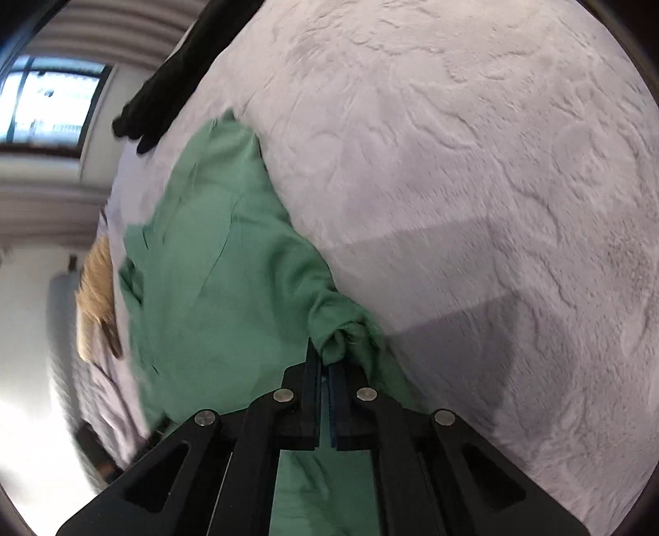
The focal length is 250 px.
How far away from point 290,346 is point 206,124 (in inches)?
6.20

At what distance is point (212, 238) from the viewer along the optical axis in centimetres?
13.8

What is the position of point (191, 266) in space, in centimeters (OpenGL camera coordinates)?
(-8.6, 0.7, -15.2)

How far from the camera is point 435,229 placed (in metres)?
0.061

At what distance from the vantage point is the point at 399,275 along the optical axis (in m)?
0.071

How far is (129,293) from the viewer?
259mm

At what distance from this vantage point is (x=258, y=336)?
0.118 m

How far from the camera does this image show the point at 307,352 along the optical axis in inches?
3.69

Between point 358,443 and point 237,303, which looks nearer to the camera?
point 358,443

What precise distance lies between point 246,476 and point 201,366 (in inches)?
5.07

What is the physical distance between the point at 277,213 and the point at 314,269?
0.105ft

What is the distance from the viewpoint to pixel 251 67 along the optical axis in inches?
4.99

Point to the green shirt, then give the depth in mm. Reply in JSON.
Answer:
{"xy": [231, 288], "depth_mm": 128}

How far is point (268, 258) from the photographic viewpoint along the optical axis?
10.7 cm

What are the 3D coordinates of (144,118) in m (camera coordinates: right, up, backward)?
(-0.260, 0.235, -0.247)

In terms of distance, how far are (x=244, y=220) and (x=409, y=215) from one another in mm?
83

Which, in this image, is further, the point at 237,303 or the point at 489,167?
the point at 237,303

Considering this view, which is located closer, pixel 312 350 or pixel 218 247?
pixel 312 350
